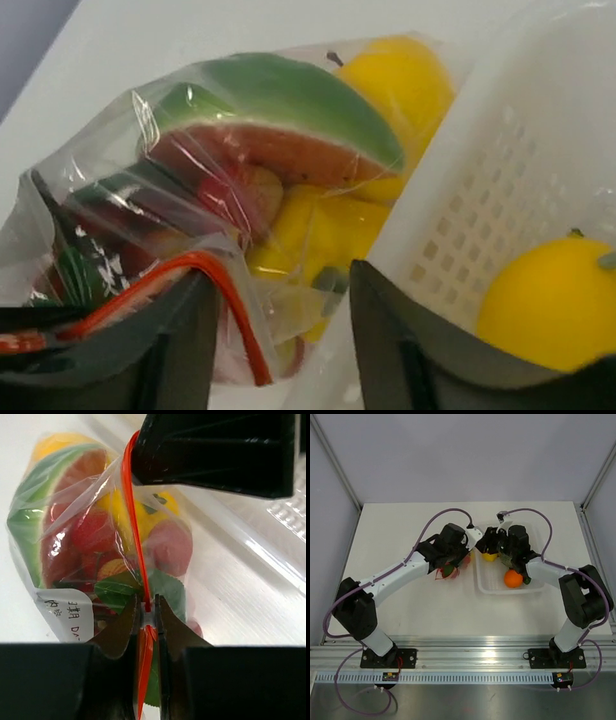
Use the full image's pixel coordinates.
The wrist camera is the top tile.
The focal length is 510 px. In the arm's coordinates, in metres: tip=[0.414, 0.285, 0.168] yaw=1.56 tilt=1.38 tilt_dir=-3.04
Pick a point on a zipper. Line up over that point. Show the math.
Zipper: pixel (208, 268)
Spot straight below the gripper: (429, 353)
Offset right in the image ≈ -0.010 m
Offset up in the image ≈ -0.004 m
Image right, in the arm's axes = (cos(yaw), sin(yaw)) = (cos(1.56), sin(1.56)) = (0.011, 1.000)
Image up, in the arm's axes = (-sin(yaw), cos(yaw)) = (-1.000, 0.011)
Move = offset right × image right + offset up × image up = -0.010 × (0.011, 1.000) + (-0.004) × (-1.000, 0.011) = (0.004, -0.010) m
Goal = tip + move = (0.414, 0.285) + (0.004, -0.010) = (0.418, 0.275) m
Distance to move = √(0.004² + (-0.010)²) = 0.011 m
Already lined up (within 0.02 m)? 0.011 < 0.02, so yes
